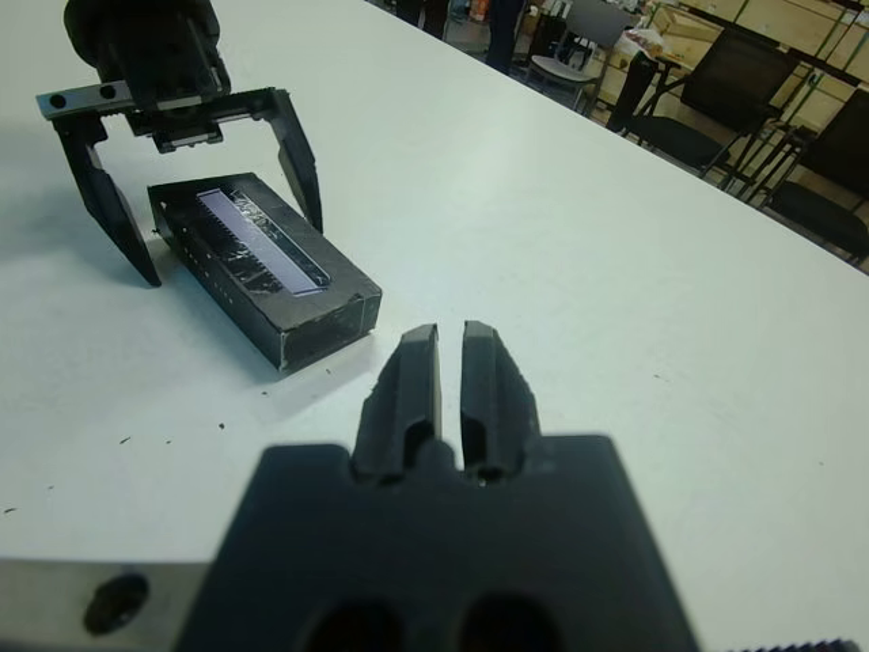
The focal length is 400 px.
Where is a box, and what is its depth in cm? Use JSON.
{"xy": [291, 291], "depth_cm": 17.9}
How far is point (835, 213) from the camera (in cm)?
175.2
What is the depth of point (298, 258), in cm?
19.4
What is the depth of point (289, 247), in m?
0.197
